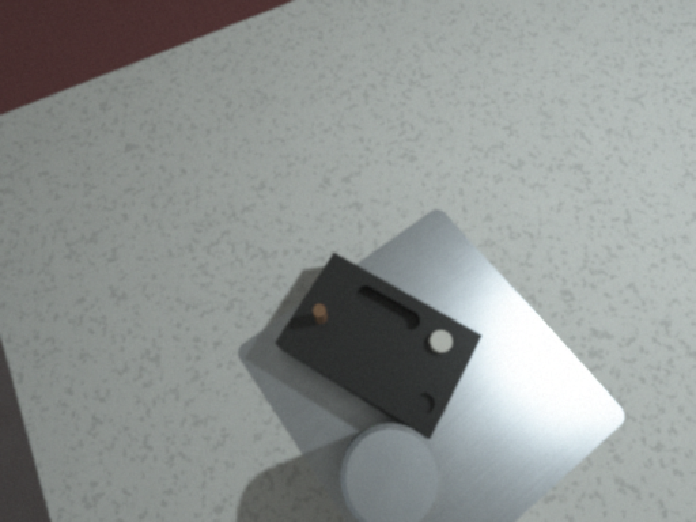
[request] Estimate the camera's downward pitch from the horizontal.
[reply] ~70°
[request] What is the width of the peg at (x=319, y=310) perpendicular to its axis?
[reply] ~1.1 centimetres
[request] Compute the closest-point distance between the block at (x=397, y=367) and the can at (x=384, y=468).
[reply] ~0.5 centimetres
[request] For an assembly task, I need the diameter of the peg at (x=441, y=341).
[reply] ~2.0 centimetres
